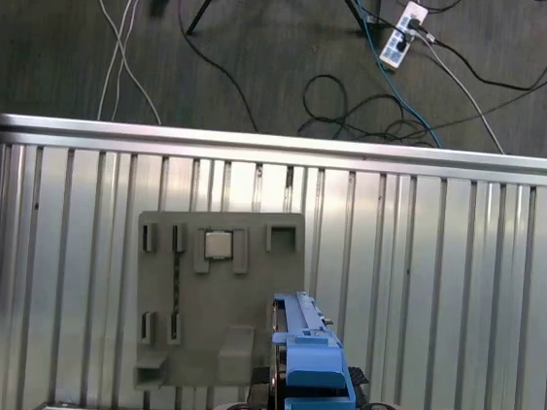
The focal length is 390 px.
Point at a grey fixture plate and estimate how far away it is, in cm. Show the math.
Location: (219, 291)
Edges: (216, 386), (221, 213)
Apparent span = √((221 − 216)² + (386 − 213)²) = 173 px
Actual span ≈ 21.5 cm
Distance from the camera = focal length × actual span / apparent span = 390 × 21.5 / 173 = 48.5 cm
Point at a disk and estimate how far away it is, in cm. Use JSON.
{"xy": [306, 374], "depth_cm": 12.1}
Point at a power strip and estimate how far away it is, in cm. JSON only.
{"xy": [403, 39], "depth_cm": 132.7}
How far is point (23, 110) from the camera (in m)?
1.33
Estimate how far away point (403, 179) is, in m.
0.50
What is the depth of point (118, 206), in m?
0.49
